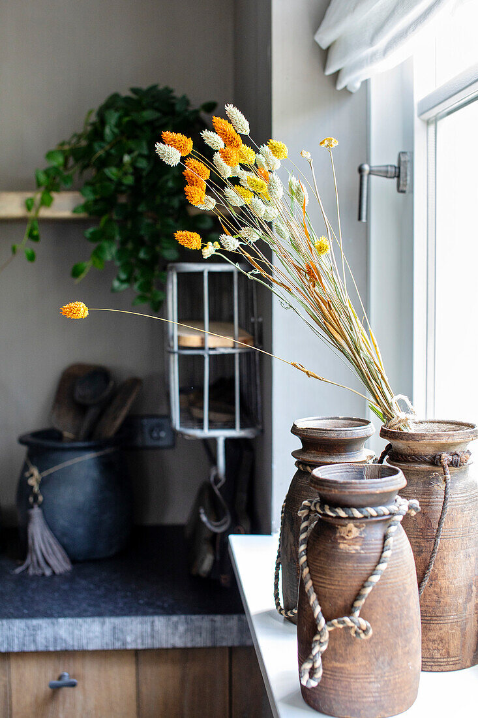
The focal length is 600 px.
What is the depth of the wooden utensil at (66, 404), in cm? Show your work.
Endpoints: (91, 363), (66, 438)
Physical span ≈ 19.7 cm
Span in pixels = √((91 − 66)² + (438 − 363)²) = 79 px
Depth = focal length × physical span / span in pixels = 600 × 19.7 / 79 = 149.6 cm
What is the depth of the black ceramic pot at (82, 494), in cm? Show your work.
Endpoints: (74, 441), (74, 561)
Physical span ≈ 26.3 cm
Span in pixels = 561 − 441 = 120 px
Depth = focal length × physical span / span in pixels = 600 × 26.3 / 120 = 131.5 cm
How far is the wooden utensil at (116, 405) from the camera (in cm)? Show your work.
Endpoints: (136, 377), (99, 440)
Physical span ≈ 17.1 cm
Span in pixels = √((136 − 99)² + (440 − 377)²) = 73 px
Depth = focal length × physical span / span in pixels = 600 × 17.1 / 73 = 140.5 cm
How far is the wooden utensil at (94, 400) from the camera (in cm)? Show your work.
Endpoints: (110, 373), (77, 438)
Physical span ≈ 17.9 cm
Span in pixels = √((110 − 77)² + (438 − 373)²) = 73 px
Depth = focal length × physical span / span in pixels = 600 × 17.9 / 73 = 147.1 cm
